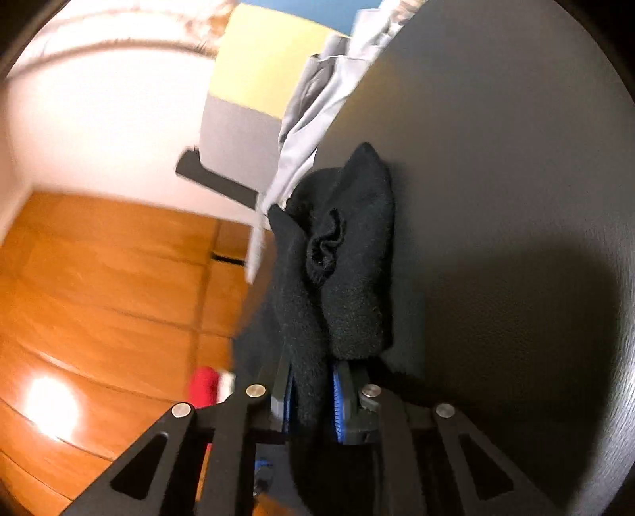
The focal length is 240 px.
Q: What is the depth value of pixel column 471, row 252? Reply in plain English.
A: Estimated at 7.7 centimeters.
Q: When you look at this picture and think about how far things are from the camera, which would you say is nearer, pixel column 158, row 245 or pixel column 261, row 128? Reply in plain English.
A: Pixel column 261, row 128.
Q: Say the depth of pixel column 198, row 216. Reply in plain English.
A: It's about 145.4 centimeters away.
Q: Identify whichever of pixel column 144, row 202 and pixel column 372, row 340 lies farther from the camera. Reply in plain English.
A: I think pixel column 144, row 202.
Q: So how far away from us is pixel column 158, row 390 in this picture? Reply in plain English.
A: Pixel column 158, row 390 sits about 87.5 centimeters away.
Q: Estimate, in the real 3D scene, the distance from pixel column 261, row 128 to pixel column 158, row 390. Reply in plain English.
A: Estimated: 119.0 centimeters.
